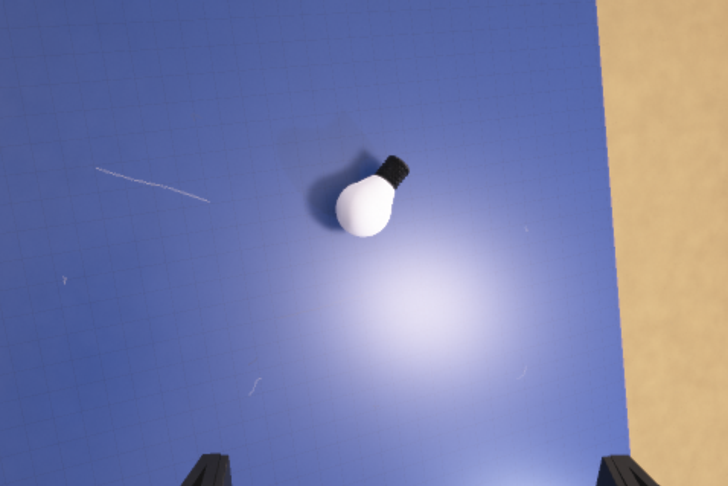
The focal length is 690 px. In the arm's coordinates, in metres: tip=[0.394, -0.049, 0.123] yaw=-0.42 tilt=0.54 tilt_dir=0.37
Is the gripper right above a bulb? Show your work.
Bulb: pixel (370, 198)
Spot straight below the gripper: (226, 338)
Gap right in the picture: about 0.066 m
Gap up in the picture: about 0.067 m
Picture right, in the arm's axes = (cos(yaw), sin(yaw)) = (cos(-0.42), sin(-0.42)) = (0.913, -0.408)
Picture up, in the arm's axes = (-sin(yaw), cos(yaw)) = (0.408, 0.913)
Move = gap right * picture right + gap up * picture up = 0.066 * (0.913, -0.408) + 0.067 * (0.408, 0.913) = (0.088, 0.034) m
Goal = tip + move = (0.394, -0.049) + (0.088, 0.034) = (0.482, -0.015) m
Distance to move = sqrt(0.088^2 + 0.034^2) = 0.094 m
Lined up (within 0.02 m)? 0.094 >= 0.02, so no
